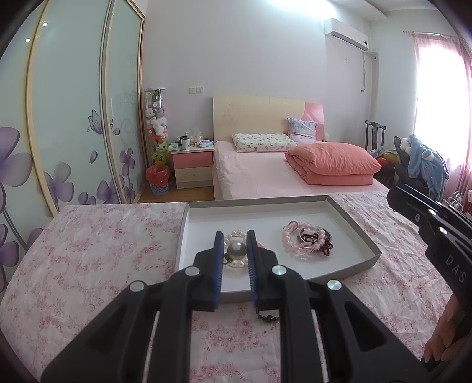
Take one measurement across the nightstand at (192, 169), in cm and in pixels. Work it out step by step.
Actual size ≈ 46.1 cm
Opposite edges: (191, 146), (194, 187)
Apparent size = √((194 - 191)² + (187 - 146)²) = 41 px
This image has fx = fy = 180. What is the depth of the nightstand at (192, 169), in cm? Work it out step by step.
Depth = focal length · actual size / apparent size = 180 · 46.1 / 41 = 202.4 cm
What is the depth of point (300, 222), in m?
0.333
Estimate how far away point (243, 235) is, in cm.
30.3
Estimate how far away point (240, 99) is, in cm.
193.6
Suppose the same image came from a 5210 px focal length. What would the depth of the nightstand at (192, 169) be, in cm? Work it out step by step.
Depth = focal length · actual size / apparent size = 5210 · 46.1 / 41 = 5858.1 cm
